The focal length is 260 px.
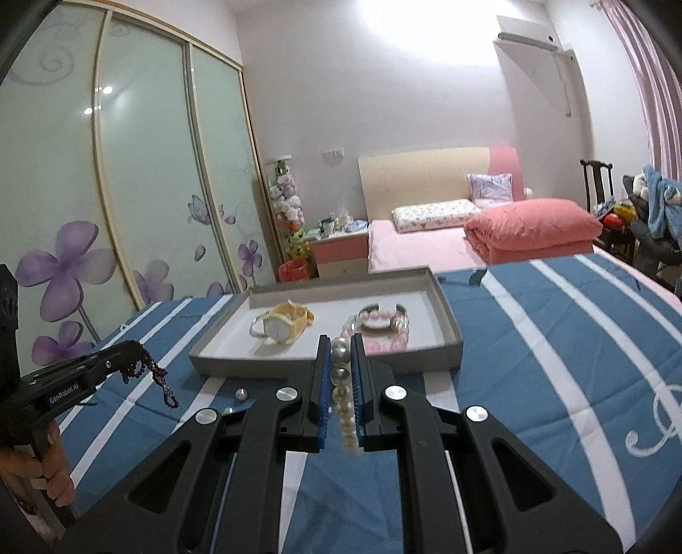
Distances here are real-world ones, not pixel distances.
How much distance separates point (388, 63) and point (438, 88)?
0.469m

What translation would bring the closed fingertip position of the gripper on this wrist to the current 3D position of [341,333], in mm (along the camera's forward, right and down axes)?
(193, -1, 35)

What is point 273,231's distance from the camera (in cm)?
231.8

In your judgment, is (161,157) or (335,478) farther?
(161,157)

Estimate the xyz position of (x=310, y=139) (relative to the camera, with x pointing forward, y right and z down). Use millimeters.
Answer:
(2004, -252, -1160)

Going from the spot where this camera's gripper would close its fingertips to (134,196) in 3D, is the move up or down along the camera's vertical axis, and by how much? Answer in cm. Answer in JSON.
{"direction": "up", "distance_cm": 39.7}

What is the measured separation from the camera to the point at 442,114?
177.2 centimetres

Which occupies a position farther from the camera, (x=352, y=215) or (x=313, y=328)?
(x=352, y=215)

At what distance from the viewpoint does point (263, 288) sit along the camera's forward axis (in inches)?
18.00

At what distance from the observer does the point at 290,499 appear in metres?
0.139

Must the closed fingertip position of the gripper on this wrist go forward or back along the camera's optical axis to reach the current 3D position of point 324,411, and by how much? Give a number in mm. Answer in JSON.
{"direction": "back", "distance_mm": 55}

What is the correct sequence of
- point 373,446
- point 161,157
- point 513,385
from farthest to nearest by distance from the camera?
1. point 161,157
2. point 513,385
3. point 373,446

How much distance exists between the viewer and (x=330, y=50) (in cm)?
165.1

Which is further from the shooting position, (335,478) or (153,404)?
(153,404)

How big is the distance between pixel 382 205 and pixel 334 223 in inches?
16.67

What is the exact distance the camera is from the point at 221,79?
146.6 centimetres

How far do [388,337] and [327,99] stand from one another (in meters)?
2.203

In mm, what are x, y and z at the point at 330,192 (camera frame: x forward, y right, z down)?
(2167, -83, -712)

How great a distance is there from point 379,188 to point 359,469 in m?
2.094

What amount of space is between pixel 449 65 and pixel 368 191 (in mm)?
1406

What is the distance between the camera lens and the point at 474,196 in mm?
1854

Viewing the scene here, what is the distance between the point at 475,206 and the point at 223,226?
179.0cm

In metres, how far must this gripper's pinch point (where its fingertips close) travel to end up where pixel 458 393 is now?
0.148

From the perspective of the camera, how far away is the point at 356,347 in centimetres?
10.7

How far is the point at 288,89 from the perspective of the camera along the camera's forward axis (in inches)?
72.32

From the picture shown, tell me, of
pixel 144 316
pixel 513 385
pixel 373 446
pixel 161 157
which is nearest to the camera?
pixel 373 446

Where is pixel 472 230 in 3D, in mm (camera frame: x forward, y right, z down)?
(1358, 749, -261)
